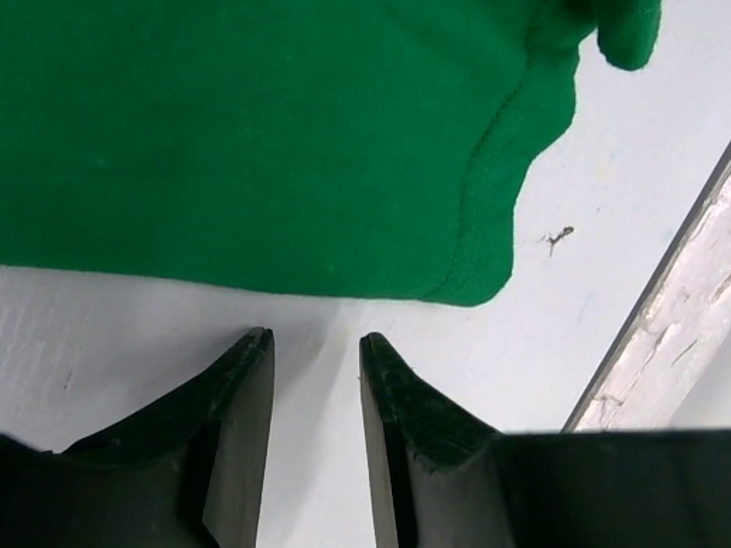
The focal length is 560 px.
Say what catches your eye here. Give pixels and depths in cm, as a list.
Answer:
- green cloth [235,102]: 12.1 cm

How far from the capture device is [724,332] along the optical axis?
0.983ft

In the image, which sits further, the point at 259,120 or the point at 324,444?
the point at 324,444

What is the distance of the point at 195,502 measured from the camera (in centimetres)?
6.6

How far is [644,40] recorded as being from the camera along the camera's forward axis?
0.126m

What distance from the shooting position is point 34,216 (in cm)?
10.9

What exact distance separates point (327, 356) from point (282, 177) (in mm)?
59

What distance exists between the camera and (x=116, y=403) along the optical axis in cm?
13.6

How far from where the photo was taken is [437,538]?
0.158 feet

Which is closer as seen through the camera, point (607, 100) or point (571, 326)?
point (607, 100)

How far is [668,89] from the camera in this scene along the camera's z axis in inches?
7.87

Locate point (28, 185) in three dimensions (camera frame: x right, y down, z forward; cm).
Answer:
(-6.7, -1.8, 10.6)

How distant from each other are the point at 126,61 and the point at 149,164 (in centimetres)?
2.1

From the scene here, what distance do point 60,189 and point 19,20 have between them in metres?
0.032

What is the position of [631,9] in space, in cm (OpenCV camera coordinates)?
(5.8, -5.8, 12.2)

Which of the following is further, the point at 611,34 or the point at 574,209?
the point at 574,209

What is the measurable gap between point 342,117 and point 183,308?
0.061 m

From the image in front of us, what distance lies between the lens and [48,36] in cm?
9.9
